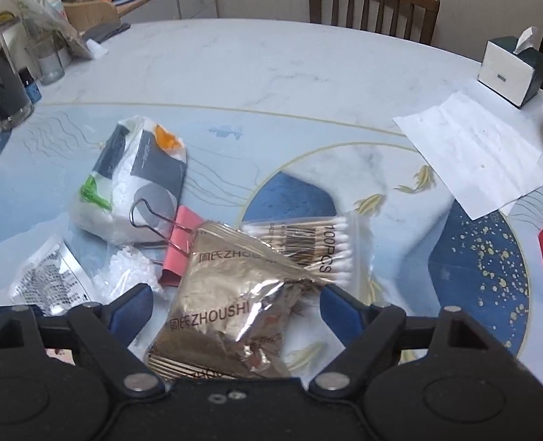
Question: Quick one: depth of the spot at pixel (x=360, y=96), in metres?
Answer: 0.354 m

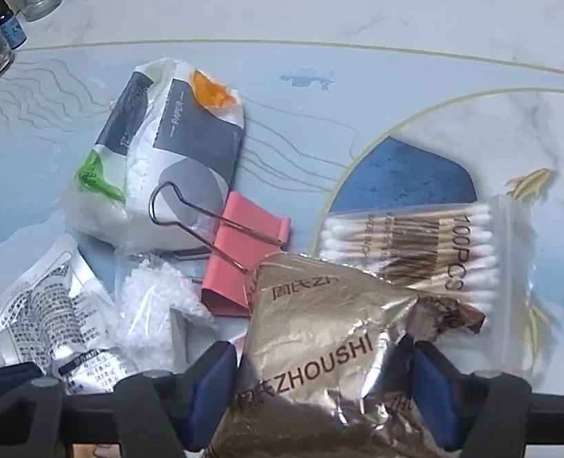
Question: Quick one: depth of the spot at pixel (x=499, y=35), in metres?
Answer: 0.311 m

